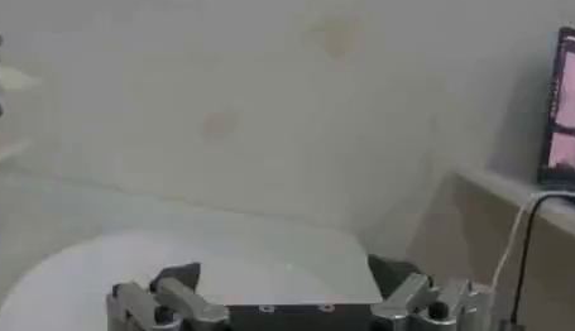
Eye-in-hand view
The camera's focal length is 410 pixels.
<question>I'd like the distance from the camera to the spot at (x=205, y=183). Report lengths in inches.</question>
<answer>It's about 27.2 in away.</answer>
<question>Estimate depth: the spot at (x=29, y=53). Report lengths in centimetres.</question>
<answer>Approximately 60.6 cm.</answer>
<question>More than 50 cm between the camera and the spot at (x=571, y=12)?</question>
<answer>Yes.</answer>
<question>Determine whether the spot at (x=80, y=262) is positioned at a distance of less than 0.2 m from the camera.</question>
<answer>No.</answer>
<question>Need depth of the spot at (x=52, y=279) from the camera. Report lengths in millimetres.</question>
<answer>I'd estimate 363 mm.</answer>
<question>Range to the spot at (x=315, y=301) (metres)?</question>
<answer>It's 0.460 m away.</answer>
